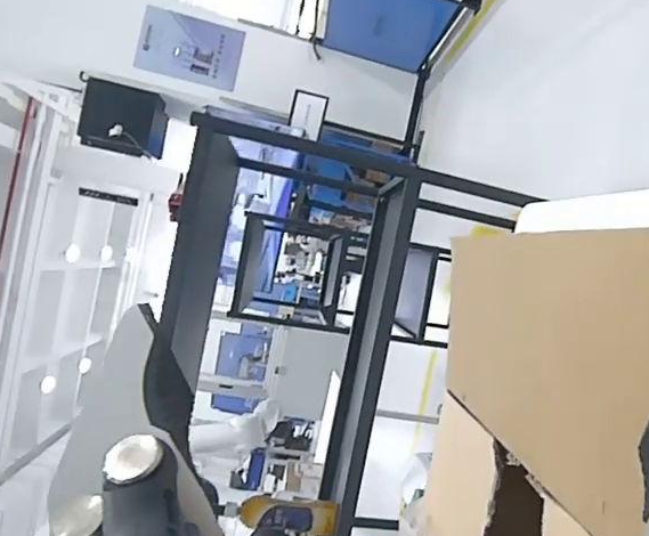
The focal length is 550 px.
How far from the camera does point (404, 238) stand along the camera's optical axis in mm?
929

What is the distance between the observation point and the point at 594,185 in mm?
1712

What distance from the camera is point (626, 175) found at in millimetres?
1526

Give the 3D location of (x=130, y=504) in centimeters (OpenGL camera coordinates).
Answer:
(-2.5, -3.1, -8.1)

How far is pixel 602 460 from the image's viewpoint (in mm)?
167

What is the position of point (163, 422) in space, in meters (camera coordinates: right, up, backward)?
(-0.026, -0.026, -0.101)

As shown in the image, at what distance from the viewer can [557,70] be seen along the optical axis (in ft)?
7.073

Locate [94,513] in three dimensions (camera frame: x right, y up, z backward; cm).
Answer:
(-3.2, -3.5, -8.7)

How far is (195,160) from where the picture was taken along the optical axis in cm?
91.7

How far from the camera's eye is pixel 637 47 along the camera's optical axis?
157.4 cm

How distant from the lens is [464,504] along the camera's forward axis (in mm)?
345

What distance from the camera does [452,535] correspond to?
358 millimetres

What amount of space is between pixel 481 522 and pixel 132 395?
0.904 feet
